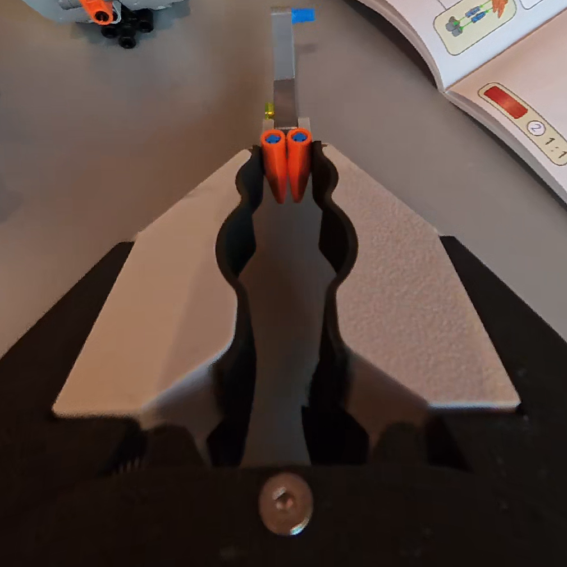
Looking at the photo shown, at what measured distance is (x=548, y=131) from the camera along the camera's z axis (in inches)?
5.76

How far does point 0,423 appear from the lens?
0.07m

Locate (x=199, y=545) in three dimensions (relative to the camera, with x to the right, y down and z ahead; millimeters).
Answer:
(-9, 25, 54)

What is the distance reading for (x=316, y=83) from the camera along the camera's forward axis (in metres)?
0.17

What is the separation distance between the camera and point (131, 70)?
0.607 feet

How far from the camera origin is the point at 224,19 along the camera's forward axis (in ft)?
0.60

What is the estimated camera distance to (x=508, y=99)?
15.0cm

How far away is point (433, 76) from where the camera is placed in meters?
0.17

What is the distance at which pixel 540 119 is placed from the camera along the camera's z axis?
0.15 meters

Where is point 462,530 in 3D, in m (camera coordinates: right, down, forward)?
(0.019, 0.025, 0.054)

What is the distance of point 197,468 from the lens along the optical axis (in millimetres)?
60
